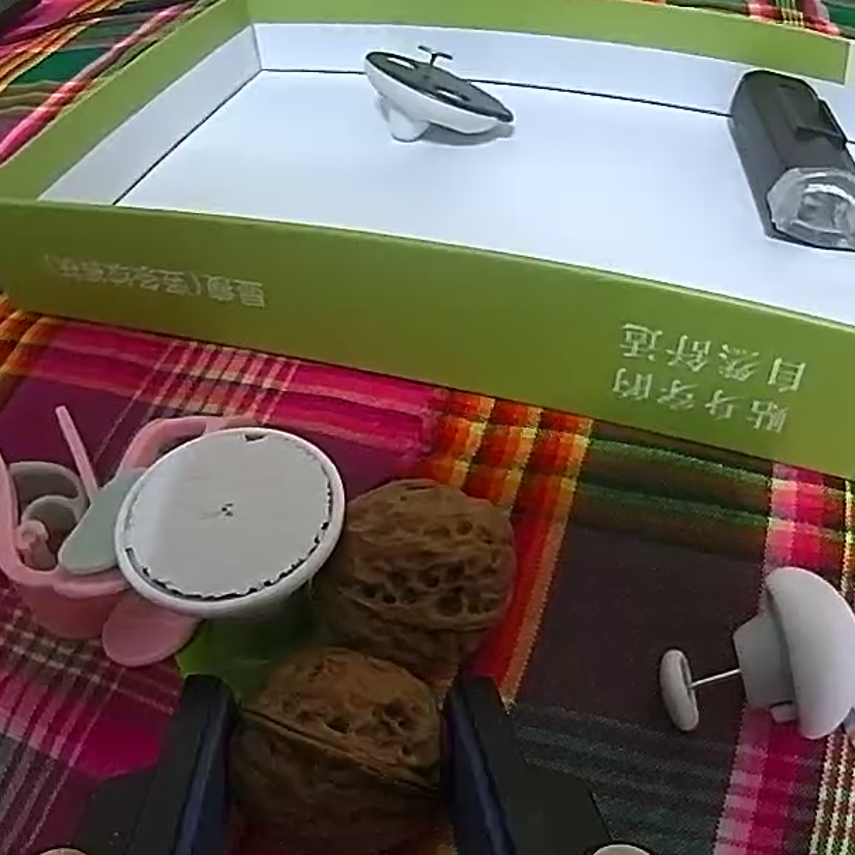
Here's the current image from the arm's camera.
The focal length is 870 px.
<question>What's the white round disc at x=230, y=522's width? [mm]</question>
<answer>33 mm</answer>
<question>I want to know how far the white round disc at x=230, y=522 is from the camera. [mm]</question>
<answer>122 mm</answer>
